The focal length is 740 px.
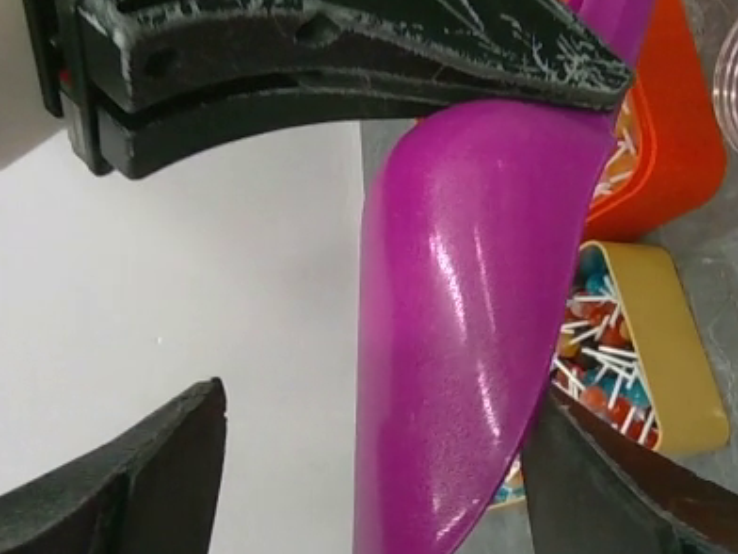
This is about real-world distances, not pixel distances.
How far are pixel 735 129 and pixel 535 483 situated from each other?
15.9 centimetres

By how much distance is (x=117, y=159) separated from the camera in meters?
0.17

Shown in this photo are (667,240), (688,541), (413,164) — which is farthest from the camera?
(667,240)

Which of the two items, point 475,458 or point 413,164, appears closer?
point 475,458

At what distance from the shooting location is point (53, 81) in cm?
16.0

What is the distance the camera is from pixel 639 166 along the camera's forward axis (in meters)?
0.36

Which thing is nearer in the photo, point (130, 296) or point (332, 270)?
point (130, 296)

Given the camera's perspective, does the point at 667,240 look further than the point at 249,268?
No

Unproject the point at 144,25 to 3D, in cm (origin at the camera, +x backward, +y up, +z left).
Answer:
(-13.2, 4.4, 4.0)

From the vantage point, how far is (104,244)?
2.055ft

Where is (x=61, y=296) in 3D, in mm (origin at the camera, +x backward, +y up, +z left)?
(-601, -16, 250)

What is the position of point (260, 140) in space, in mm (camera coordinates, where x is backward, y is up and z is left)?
(-715, 130, 104)

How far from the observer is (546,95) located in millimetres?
174

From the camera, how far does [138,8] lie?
5.30 inches

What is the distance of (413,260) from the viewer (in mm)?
147

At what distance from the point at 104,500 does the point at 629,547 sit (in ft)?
0.20

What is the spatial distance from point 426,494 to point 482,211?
0.05 metres

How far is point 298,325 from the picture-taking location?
688mm

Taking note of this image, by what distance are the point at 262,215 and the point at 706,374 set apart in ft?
1.44

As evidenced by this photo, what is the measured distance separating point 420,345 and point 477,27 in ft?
0.26

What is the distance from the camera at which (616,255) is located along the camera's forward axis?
380mm

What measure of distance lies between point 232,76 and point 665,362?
282 millimetres

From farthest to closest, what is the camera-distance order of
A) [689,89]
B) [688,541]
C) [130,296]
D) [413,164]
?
[130,296] → [689,89] → [413,164] → [688,541]
